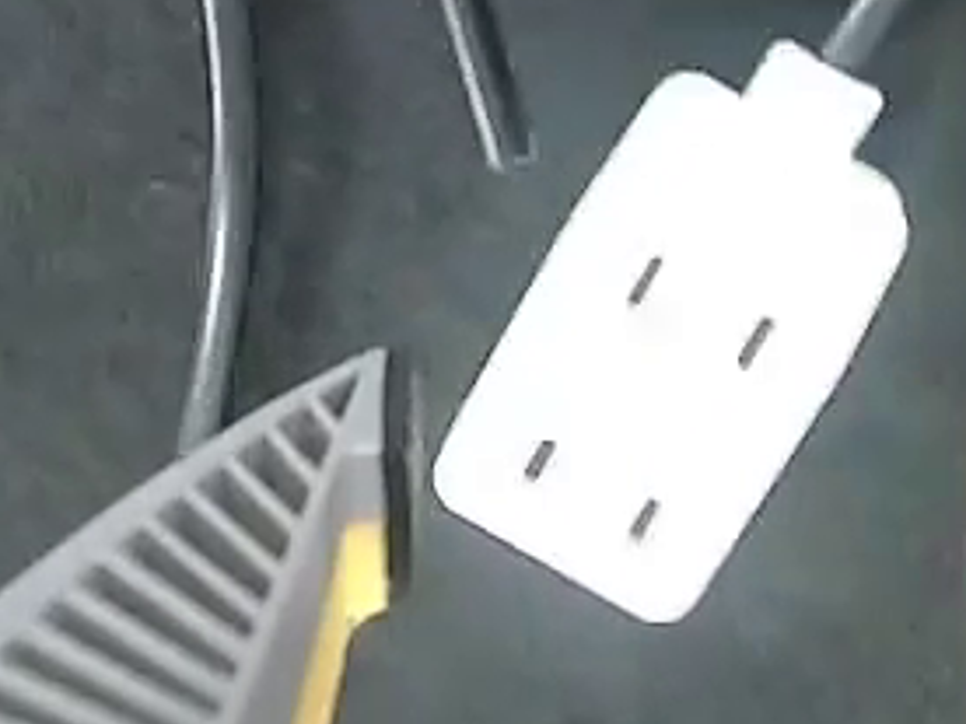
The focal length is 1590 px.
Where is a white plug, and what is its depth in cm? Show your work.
Location: (565, 470)
Opposite edges: (550, 564), (836, 71)
Size in pixels = sqrt((836 - 550)**2 + (564 - 71)**2) = 570 px
Real size ~ 5.5 cm
Depth = focal length * real size / size in pixels = 1590 * 5.5 / 570 = 15.3 cm
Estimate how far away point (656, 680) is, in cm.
18.1
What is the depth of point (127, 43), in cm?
17.3
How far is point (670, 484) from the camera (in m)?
0.150
